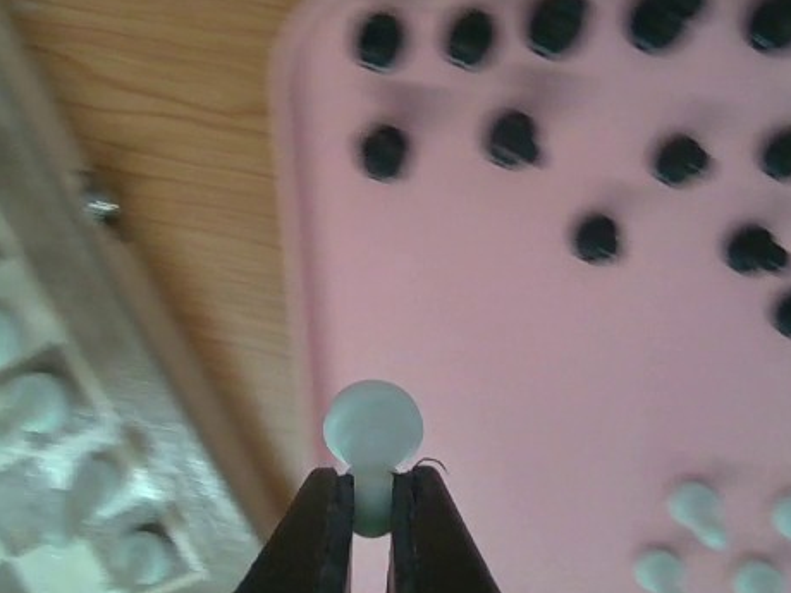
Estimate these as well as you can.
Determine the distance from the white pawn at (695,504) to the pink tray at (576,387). about 58 mm
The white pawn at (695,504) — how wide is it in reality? about 15 mm
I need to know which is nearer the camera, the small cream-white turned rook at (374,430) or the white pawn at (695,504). the small cream-white turned rook
